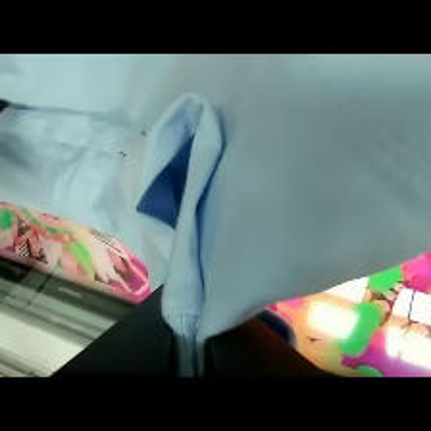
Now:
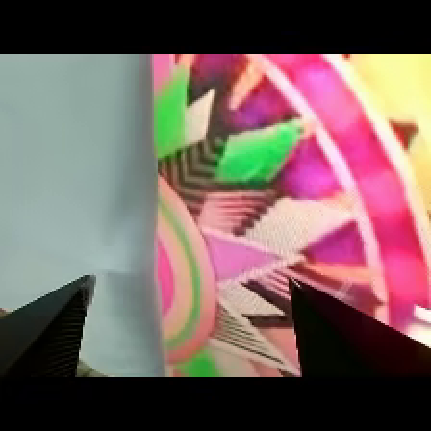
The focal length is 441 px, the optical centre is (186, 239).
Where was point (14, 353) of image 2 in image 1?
on the gripper
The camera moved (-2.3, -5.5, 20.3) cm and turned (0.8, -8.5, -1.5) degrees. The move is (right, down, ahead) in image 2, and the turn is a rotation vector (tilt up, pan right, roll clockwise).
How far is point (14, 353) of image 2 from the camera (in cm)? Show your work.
In image 1: it moves with the camera, so can't triangulate
Estimated depth ≈ 7.5 cm
